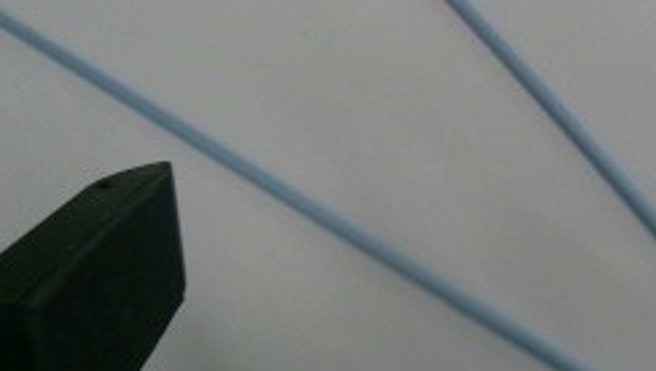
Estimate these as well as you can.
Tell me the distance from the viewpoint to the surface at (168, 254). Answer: 3.5in
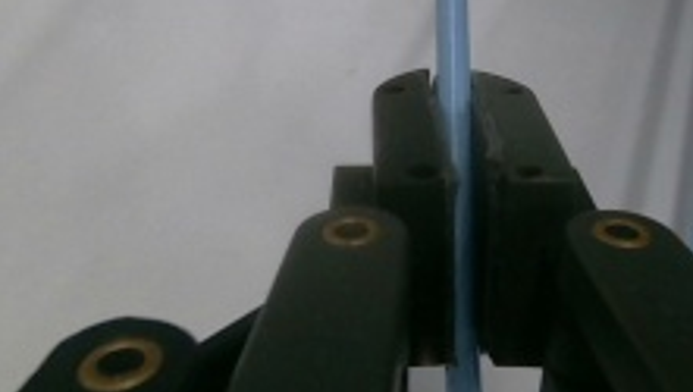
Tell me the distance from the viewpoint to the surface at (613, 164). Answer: 6.2in
